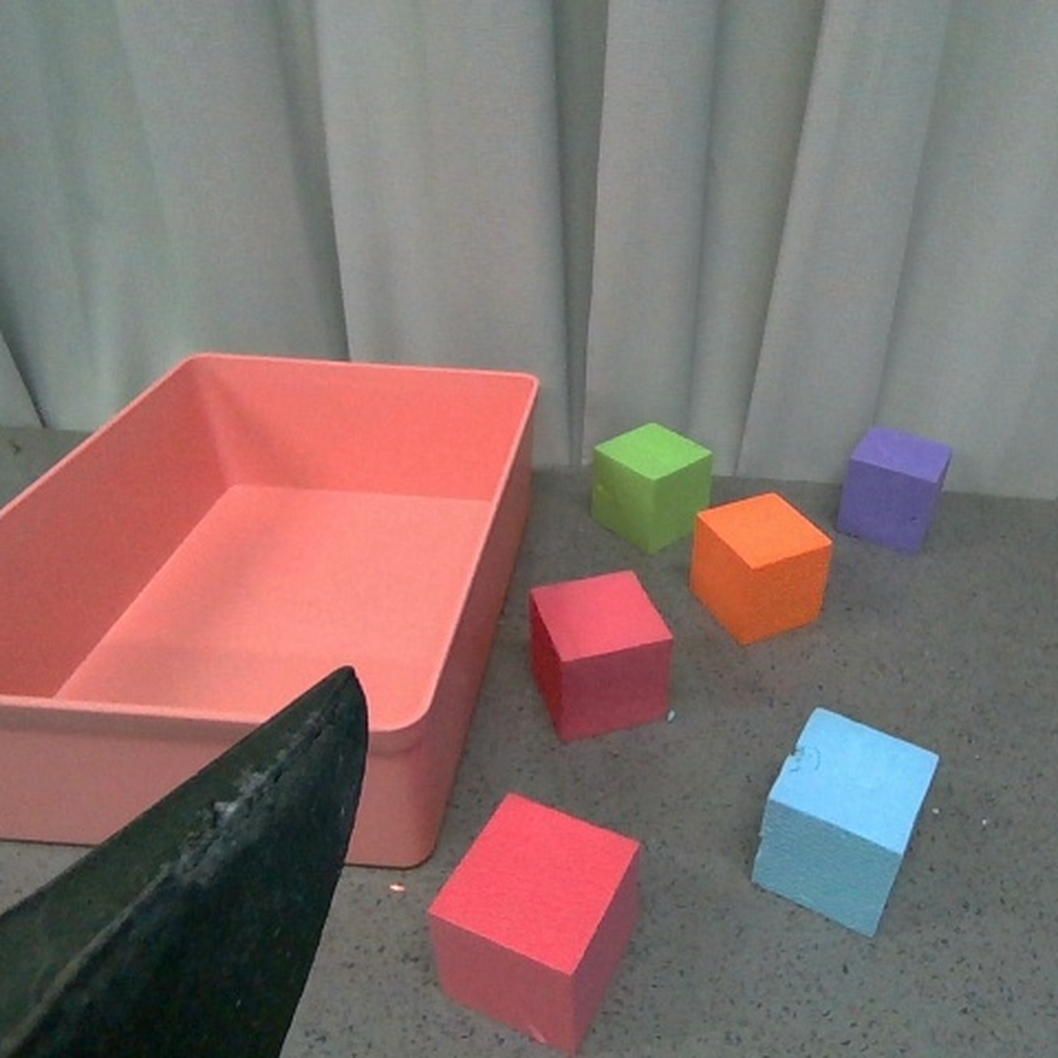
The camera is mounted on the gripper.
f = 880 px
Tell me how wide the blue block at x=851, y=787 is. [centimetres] To grasp the blue block at x=851, y=787, the gripper must open about 5.7 cm.
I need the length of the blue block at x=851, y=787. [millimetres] Measured end to end, the blue block at x=851, y=787 is approximately 83 mm.
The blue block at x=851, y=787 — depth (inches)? From the viewpoint of this photo, the blue block at x=851, y=787 is 14.6 in away.
